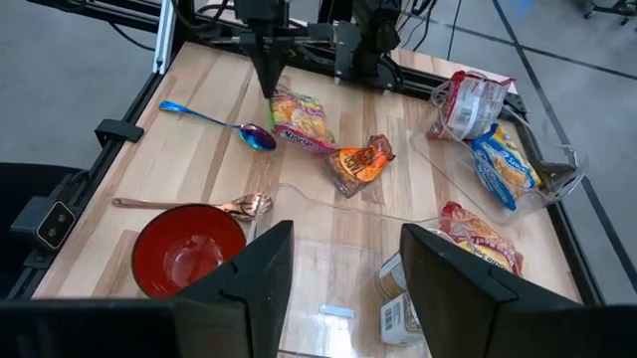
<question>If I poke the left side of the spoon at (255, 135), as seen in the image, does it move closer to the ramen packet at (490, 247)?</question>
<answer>yes</answer>
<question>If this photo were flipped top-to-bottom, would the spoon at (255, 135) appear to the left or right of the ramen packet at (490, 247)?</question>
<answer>left</answer>
